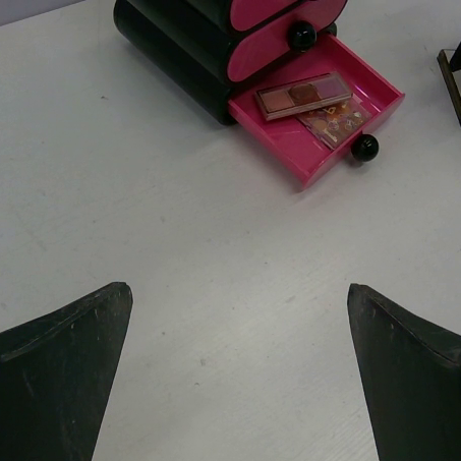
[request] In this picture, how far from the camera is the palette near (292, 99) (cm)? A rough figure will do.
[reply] 46 centimeters.
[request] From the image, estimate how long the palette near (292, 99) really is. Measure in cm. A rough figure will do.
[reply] 11 centimeters.
